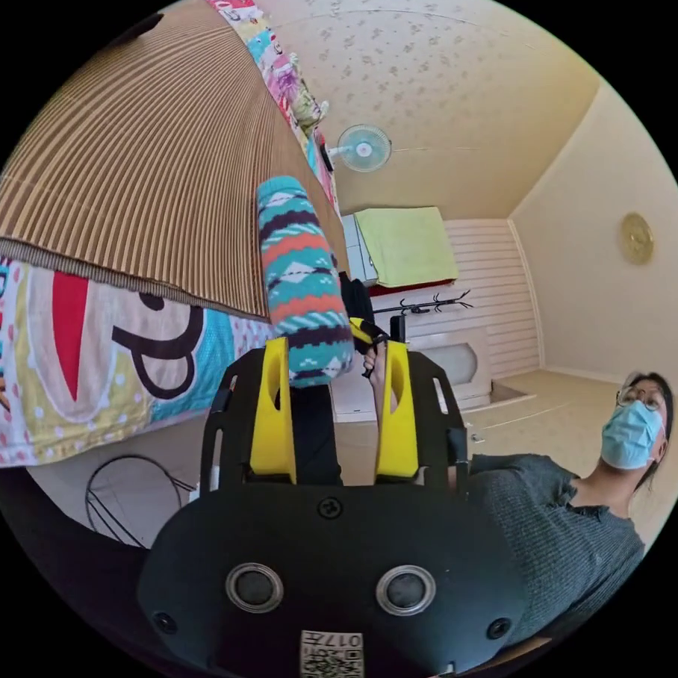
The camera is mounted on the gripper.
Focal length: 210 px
What's the depth to the point at (341, 190)?
(A) 5.6 ft (B) 1.5 ft (C) 2.9 ft
A
i need the depth for the point at (416, 214)
(A) 3.9 ft (B) 6.6 ft
B
Is distance camera to the point at (511, 275) smaller than 11 ft?
(A) Yes (B) No
A
the depth at the point at (349, 392)?
(A) 11.3 ft (B) 5.3 ft (C) 7.7 ft
C
How far back from the lens is the point at (442, 175)?
(A) 5.0 ft (B) 1.1 ft (C) 2.3 ft
A
Estimate the distance that separates the point at (341, 190) and the point at (484, 434).
(A) 4.4 ft (B) 7.5 ft
B
Is the point at (484, 434) in front of the point at (171, 335), as seen from the camera?
(A) No (B) Yes
A
